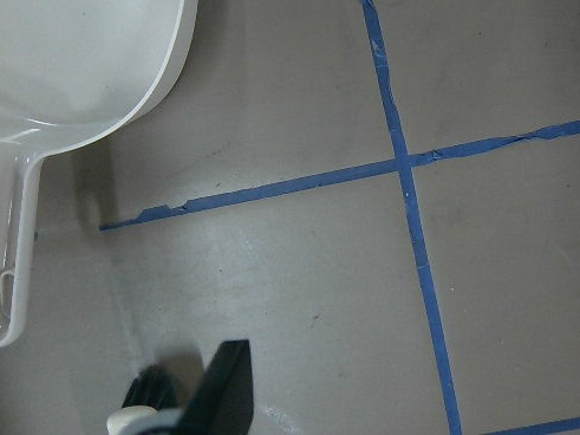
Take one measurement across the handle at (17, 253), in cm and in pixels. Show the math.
True size ~ 12.8 cm
Edges: (17, 149), (17, 337)
Size in pixels = 337 - 149 = 188 px
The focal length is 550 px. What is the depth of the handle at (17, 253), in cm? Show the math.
Depth = focal length * true size / size in pixels = 550 * 12.8 / 188 = 37.4 cm
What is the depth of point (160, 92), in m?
0.409
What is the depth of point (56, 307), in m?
0.454
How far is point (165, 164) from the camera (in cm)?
43.7
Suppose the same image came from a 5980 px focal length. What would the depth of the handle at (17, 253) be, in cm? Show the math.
Depth = focal length * true size / size in pixels = 5980 * 12.8 / 188 = 407.1 cm
